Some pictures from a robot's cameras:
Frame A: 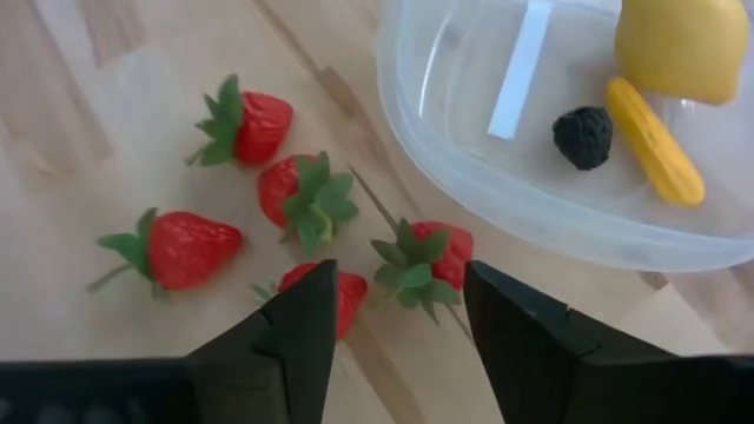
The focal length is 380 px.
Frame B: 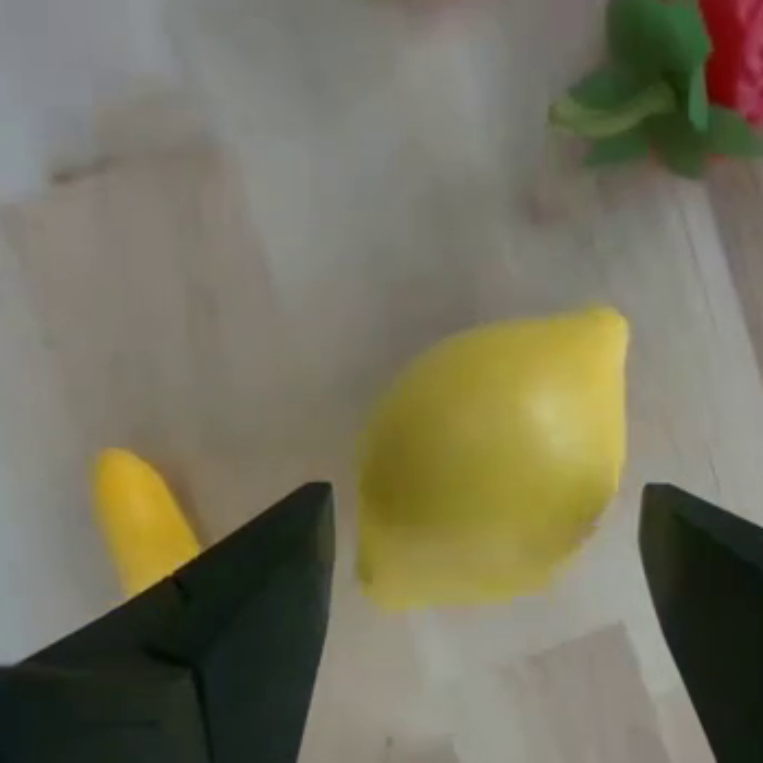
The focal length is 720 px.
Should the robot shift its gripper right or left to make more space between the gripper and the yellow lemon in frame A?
left

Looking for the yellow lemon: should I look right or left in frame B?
right

